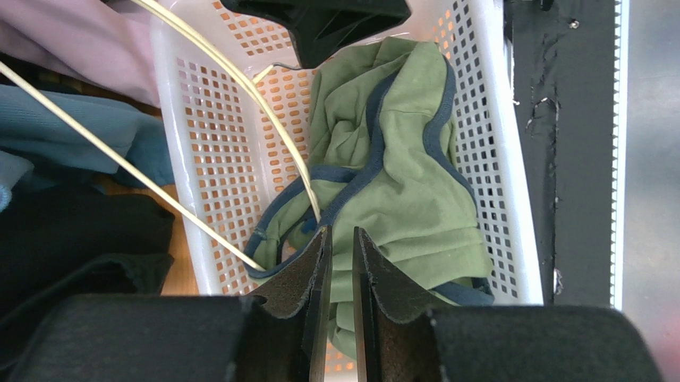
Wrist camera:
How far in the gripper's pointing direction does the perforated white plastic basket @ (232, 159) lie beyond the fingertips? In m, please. 0.171 m
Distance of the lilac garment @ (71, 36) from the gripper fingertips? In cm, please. 25.2 cm
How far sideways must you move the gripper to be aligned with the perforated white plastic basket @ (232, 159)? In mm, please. left by 116 mm
